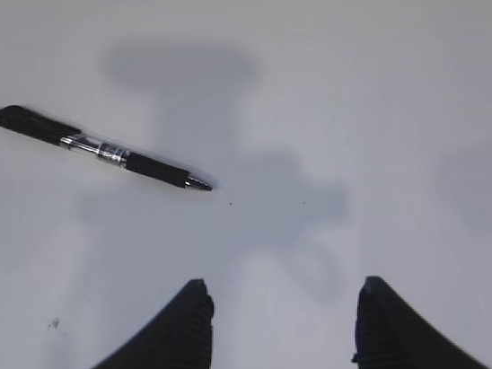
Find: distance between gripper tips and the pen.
9.3 in.
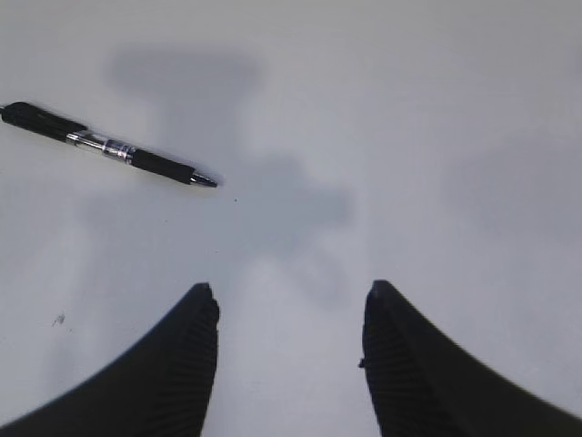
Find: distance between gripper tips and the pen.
9.6 in.
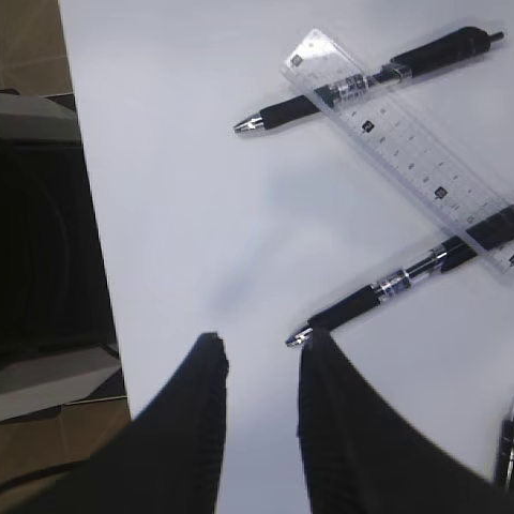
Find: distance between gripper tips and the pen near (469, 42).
8.9 in.
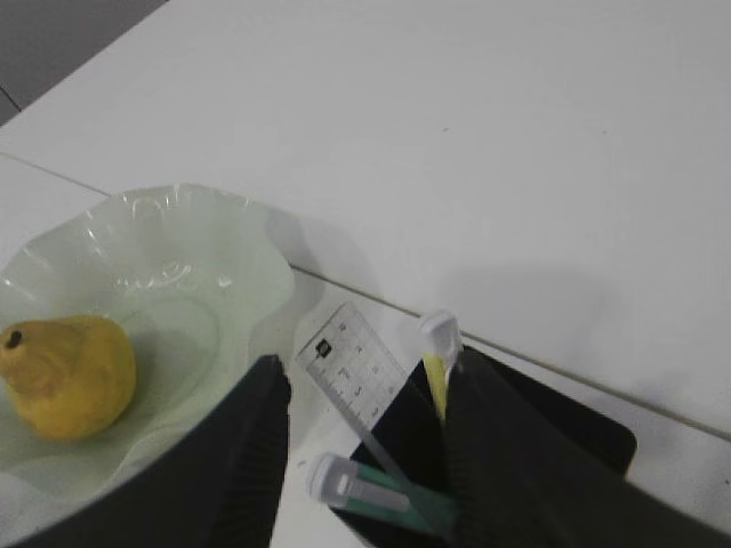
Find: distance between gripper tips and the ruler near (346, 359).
2.6 in.
